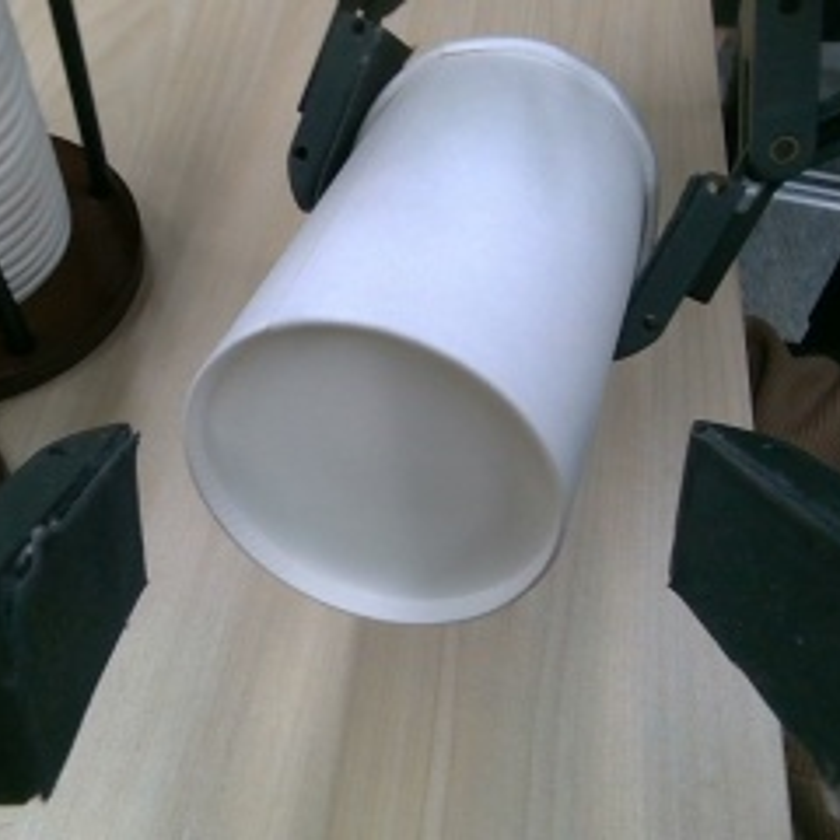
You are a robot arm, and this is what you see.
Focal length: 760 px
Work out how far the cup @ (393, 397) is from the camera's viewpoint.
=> Around 9.5cm.
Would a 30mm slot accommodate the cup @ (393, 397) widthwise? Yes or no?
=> No.
